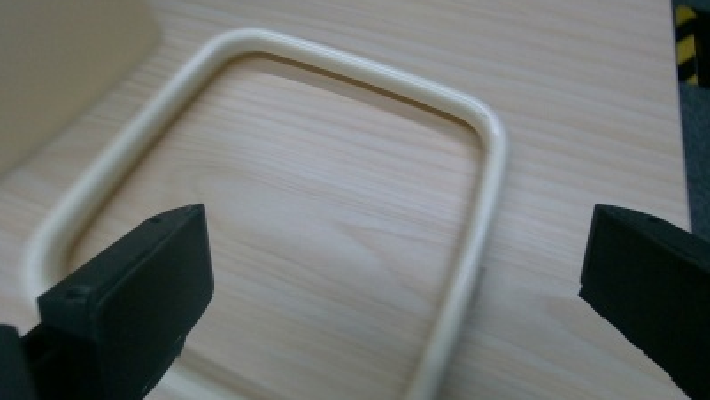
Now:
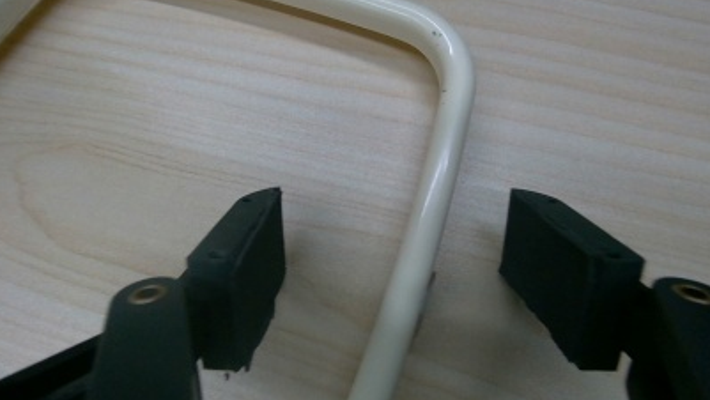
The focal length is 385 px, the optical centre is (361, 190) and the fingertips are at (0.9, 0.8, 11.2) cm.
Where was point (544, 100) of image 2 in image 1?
[554, 163]
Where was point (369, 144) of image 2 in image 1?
[434, 184]
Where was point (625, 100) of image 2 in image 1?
[611, 167]
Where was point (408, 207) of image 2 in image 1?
[462, 227]
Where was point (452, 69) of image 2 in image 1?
[496, 139]
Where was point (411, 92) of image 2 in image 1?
[463, 152]
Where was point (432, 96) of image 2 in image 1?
[478, 155]
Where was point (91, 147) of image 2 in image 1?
[245, 173]
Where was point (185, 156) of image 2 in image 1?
[308, 183]
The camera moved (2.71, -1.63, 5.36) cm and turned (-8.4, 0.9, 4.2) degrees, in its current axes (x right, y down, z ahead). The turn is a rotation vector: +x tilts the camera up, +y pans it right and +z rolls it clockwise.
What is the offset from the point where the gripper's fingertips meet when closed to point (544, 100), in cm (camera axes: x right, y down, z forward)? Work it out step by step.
In image 1: (554, 163)
Lens distortion: small
With the camera's turn undone = (554, 163) rotated by (8.4, -0.9, -4.2) degrees = (546, 92)
Parallax in y = 92 − 100 = -8 px, too small to triangulate
Depth by eye ≈ 12.5 cm
Right of the camera = (x − centre x) × depth ÷ focal length = (544 − 361) × 12.5 ÷ 385 = 5.9 cm
Down from the camera = (y − centre y) × depth ÷ focal length = (100 − 190) × 12.5 ÷ 385 = -2.9 cm
From the fingertips = (right, down, depth) − fingertips = (5.9, -2.9, 12.5) − (0.9, 0.8, 11.2) = (5.0, -3.7, 1.3) cm
Between the fingers? no
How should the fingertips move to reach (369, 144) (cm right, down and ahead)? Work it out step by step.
In image 1: (434, 184)
Lens distortion: small
With the camera's turn undone = (434, 184) rotated by (8.4, -0.9, -4.2) degrees = (426, 122)
Parallax in x = 426 − 369 = 57 px
Pixels from centre = 426 − 361 = 65 px
Depth = (focal length × move right − pixels from centre × move ahead) ÷ parallax = (385 × 2.71 − 65 × 5.36) ÷ 57 = (1043.35 − 348.4) ÷ 57 = 694.95 ÷ 57 = 12.2 cm
Right of the camera = (x − centre x) × depth ÷ focal length = (369 − 361) × 12.2 ÷ 385 = 0.3 cm
Down from the camera = (y − centre y) × depth ÷ focal length = (144 − 190) × 12.2 ÷ 385 = -1.5 cm
From the fingertips = (right, down, depth) − fingertips = (0.3, -1.5, 12.2) − (0.9, 0.8, 11.2) = (-0.6, -2.3, 1.0) cm
Between the fingers? no
